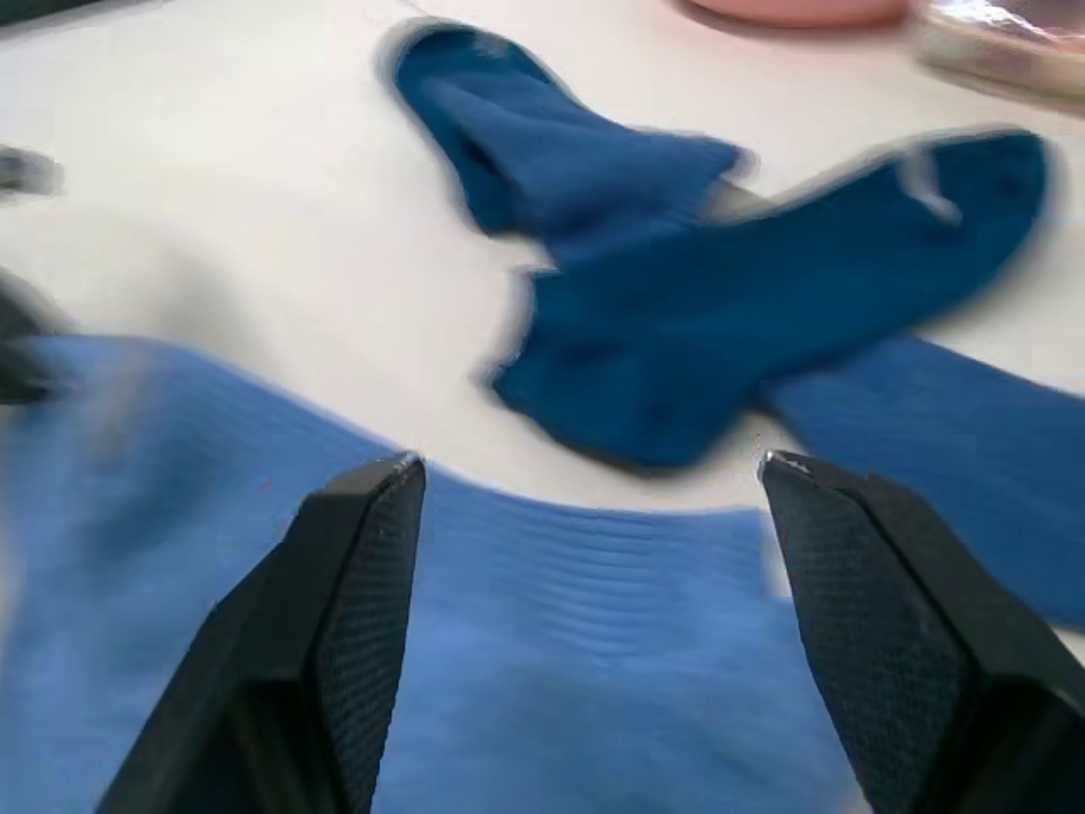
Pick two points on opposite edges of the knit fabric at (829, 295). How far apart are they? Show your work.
Actual size ≈ 18.3 cm
Endpoints: (508, 404), (1031, 227)
Apparent size = sqrt((1031 - 508)^2 + (404 - 227)^2) = 552 px
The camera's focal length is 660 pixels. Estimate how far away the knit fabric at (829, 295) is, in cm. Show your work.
Distance from the camera = focal length * actual size / apparent size = 660 * 18.3 / 552 = 21.9 cm
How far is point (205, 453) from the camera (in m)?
0.175
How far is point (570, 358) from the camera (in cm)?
21.3
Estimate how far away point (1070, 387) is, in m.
0.190
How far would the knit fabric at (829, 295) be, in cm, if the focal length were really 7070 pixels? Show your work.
Distance from the camera = focal length * actual size / apparent size = 7070 * 18.3 / 552 = 234.4 cm
